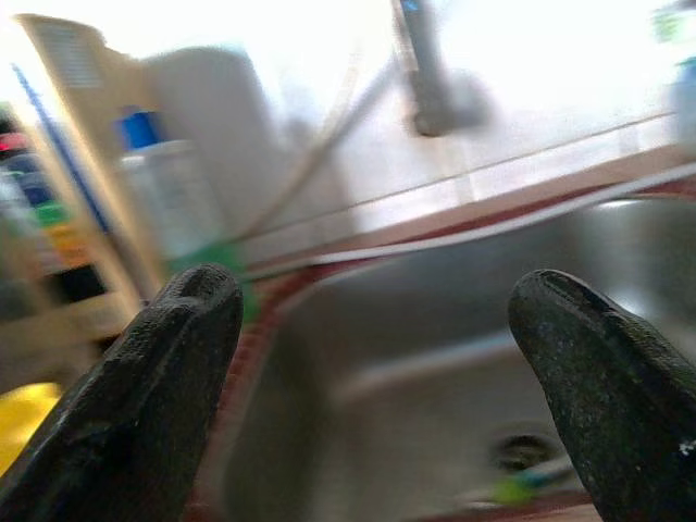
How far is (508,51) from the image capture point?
470 millimetres

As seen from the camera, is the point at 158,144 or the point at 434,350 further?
the point at 434,350

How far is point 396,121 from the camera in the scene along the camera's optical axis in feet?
1.639

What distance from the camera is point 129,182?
35.1 cm

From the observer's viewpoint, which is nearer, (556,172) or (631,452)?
(631,452)

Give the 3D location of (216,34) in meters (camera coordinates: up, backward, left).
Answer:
(0.248, -0.481, 0.145)

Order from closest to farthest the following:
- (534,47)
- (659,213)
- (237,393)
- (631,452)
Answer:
1. (631,452)
2. (237,393)
3. (659,213)
4. (534,47)

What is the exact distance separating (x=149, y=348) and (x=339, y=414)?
1.386 ft

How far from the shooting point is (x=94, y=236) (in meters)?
0.373

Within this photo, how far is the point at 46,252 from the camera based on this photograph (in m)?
0.380

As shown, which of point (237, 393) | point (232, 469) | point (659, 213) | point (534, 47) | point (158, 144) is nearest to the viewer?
point (232, 469)

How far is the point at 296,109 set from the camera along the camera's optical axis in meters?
0.501

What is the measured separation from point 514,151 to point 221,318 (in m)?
0.489

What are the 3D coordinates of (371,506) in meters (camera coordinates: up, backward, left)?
(-0.210, -0.372, -0.019)

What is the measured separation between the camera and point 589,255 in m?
0.445

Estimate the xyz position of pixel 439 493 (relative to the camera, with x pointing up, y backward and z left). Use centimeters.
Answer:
(-19.7, -36.9, -7.7)

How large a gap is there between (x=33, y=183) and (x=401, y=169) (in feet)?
1.184

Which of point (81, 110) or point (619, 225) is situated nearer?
point (81, 110)

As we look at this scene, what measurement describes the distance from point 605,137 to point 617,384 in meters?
0.520

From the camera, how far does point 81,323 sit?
1.318 ft

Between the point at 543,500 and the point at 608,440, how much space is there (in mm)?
117

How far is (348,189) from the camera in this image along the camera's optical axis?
1.739 feet

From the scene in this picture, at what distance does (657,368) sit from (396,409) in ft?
1.422
